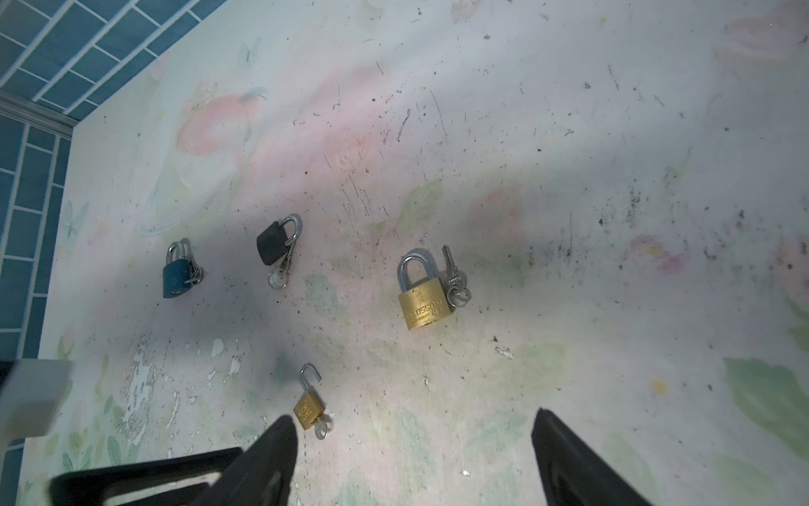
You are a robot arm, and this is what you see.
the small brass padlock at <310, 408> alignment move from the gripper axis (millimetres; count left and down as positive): [+84, +123]
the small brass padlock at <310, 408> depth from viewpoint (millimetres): 242
